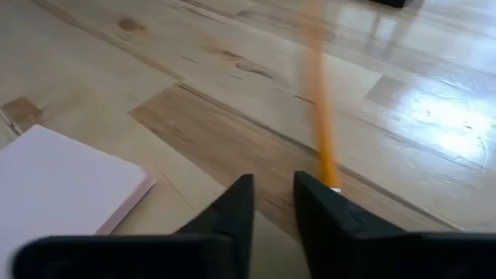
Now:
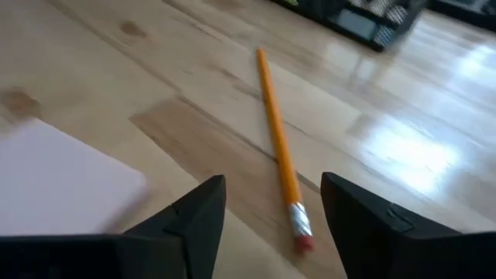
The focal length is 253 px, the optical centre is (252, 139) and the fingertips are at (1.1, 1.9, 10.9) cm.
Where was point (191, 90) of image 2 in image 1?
[192, 76]
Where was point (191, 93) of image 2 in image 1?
[192, 79]
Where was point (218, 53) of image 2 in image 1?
[219, 34]
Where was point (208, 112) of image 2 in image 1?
[210, 96]
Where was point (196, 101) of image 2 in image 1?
[197, 86]
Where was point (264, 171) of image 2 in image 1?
[276, 152]
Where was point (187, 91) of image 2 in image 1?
[187, 78]
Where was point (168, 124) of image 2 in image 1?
[168, 113]
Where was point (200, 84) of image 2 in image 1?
[200, 68]
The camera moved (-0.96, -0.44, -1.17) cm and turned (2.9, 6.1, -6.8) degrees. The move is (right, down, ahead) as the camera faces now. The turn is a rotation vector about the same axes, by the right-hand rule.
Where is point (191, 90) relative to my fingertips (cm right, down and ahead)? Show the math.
Match in image 1: (192, 76)
Lens distortion: small
With the camera's turn undone = (192, 76) rotated by (-2.9, -6.1, 6.8) degrees = (171, 79)
Parallax in x = 171 - 191 = -20 px
Pixels from centre = 171 - 252 = -81 px
Depth = (focal length * move right - pixels from centre * move ahead) / parallax = (253 * (-0.96) - (-81) * (-1.17)) / (-20) = (-242.88 - 94.77) / (-20) = -337.65 / (-20) = 16.9 cm
Right of the camera = (x - centre x) * depth / focal length = (191 - 252) * 16.9 / 253 = -4.1 cm
Down from the camera = (y - centre y) * depth / focal length = (90 - 139) * 16.9 / 253 = -3.3 cm
From the fingertips = (right, down, depth) - fingertips = (-4.1, -3.3, 16.9) - (1.1, 1.9, 10.9) = (-5.2, -5.2, 6.0) cm
Between the fingers? no
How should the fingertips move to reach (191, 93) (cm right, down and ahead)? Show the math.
Match in image 1: (192, 79)
Lens distortion: small
With the camera's turn undone = (192, 79) rotated by (-2.9, -6.1, 6.8) degrees = (171, 82)
Parallax in x = 171 - 191 = -20 px
Pixels from centre = 171 - 252 = -81 px
Depth = (focal length * move right - pixels from centre * move ahead) / parallax = (253 * (-0.96) - (-81) * (-1.17)) / (-20) = (-242.88 - 94.77) / (-20) = -337.65 / (-20) = 16.9 cm
Right of the camera = (x - centre x) * depth / focal length = (191 - 252) * 16.9 / 253 = -4.1 cm
Down from the camera = (y - centre y) * depth / focal length = (93 - 139) * 16.9 / 253 = -3.1 cm
From the fingertips = (right, down, depth) - fingertips = (-4.1, -3.1, 16.9) - (1.1, 1.9, 10.9) = (-5.2, -5.0, 6.0) cm
Between the fingers? no
